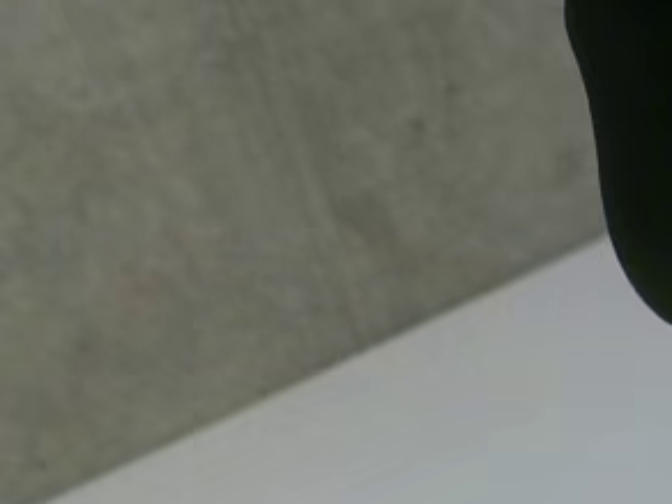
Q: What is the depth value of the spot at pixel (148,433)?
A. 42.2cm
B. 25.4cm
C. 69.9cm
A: C.
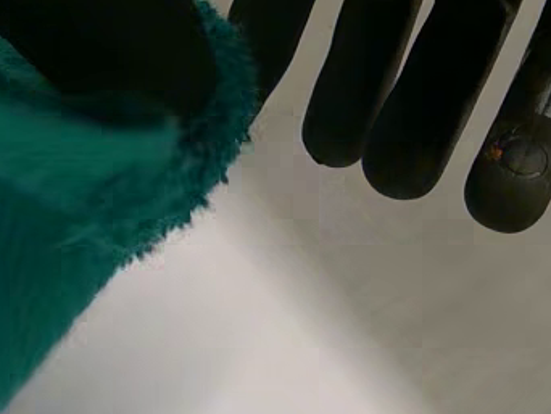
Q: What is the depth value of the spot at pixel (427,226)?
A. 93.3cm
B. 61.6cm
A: B.
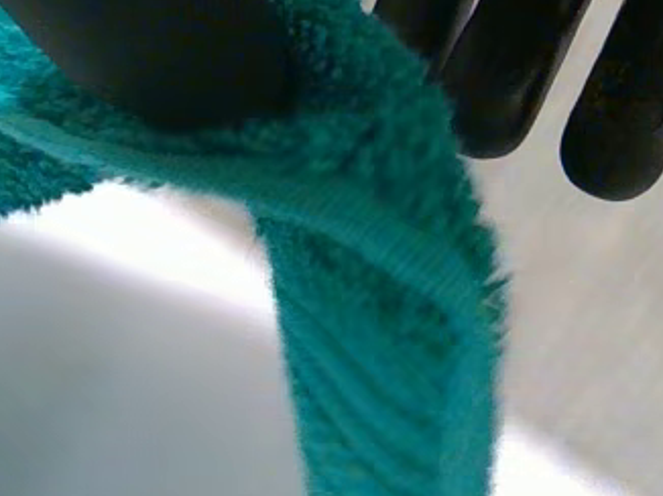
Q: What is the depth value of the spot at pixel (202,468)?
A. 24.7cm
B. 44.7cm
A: B.
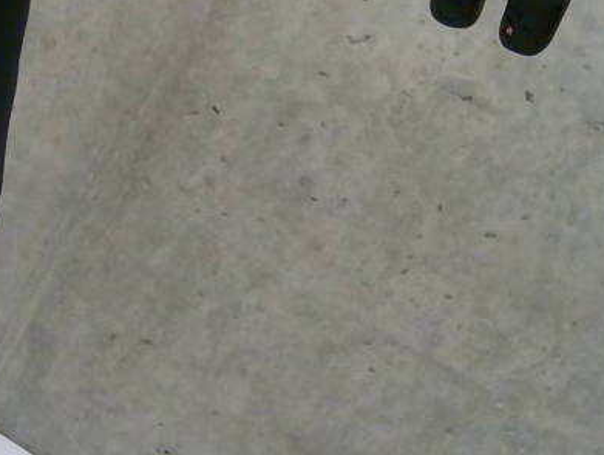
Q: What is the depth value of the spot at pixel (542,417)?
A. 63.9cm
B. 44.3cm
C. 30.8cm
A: A.
